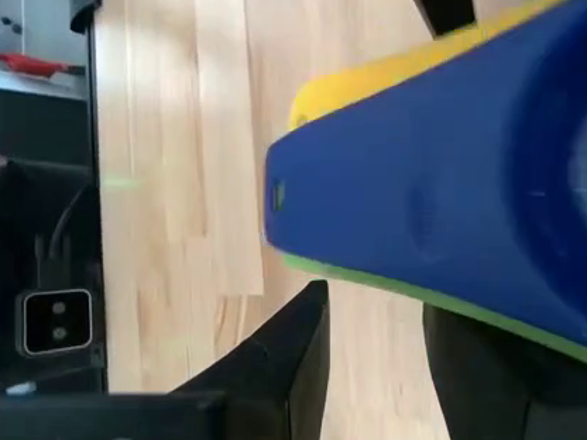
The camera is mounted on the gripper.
pixel x=350, y=419 distance from viewpoint	18.6 cm.
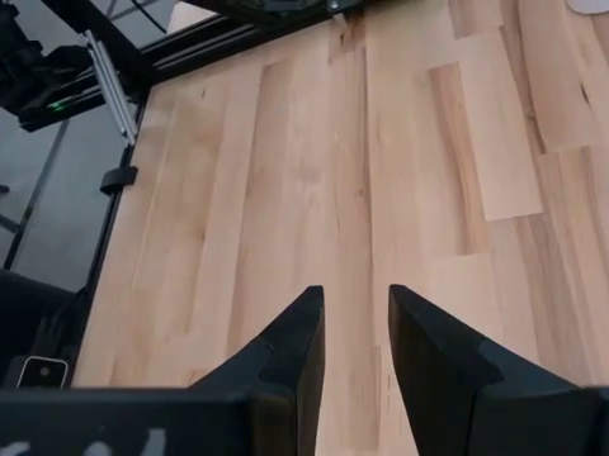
pixel x=206, y=48 distance from viewpoint	56.7 cm.
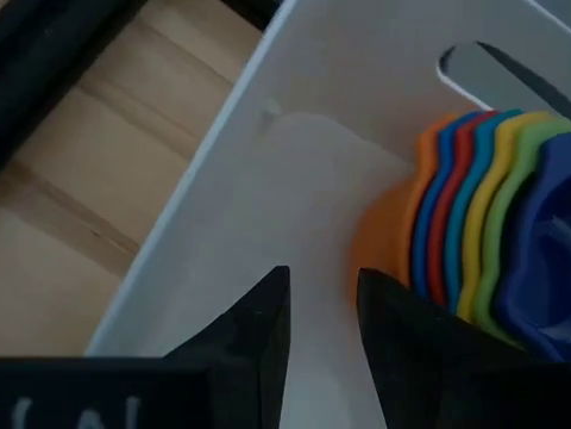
pixel x=150, y=191 distance from viewpoint	13.7 cm.
